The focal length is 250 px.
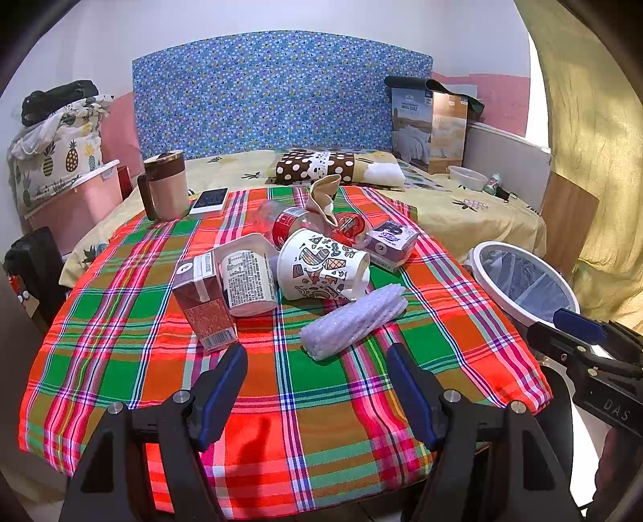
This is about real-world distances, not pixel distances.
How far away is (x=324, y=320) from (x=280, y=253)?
0.086 meters

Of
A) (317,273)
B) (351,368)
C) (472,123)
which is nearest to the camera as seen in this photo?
(351,368)

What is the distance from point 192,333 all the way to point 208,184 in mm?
831

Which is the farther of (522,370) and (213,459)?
(522,370)

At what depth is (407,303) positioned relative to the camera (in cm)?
23.7

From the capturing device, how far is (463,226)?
70.4 centimetres

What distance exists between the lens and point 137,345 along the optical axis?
19.4 centimetres

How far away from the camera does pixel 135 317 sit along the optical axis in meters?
0.225

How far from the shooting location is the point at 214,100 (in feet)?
3.420

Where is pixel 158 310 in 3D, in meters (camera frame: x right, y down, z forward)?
(-0.180, 0.032, 0.236)

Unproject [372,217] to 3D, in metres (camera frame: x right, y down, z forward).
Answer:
(0.094, -0.113, 0.418)

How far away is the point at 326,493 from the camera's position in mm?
106

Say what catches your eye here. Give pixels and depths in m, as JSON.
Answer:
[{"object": "boxed quilt", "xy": [432, 132], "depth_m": 1.027}, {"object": "white foam roll", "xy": [354, 317], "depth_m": 0.198}, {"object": "crumpled brown cup", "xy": [326, 196], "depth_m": 0.280}, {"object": "brown-lidded mug", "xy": [165, 188], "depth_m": 0.380}, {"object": "white-rimmed lined bin", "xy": [523, 280], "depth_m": 0.397}, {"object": "plastic bottle", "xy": [289, 220], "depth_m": 0.278}]

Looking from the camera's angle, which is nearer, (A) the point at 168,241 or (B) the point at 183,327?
(B) the point at 183,327

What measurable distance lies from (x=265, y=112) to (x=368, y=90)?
654mm

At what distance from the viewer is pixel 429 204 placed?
740mm

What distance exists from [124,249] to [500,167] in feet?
5.181

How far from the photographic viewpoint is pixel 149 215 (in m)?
0.372
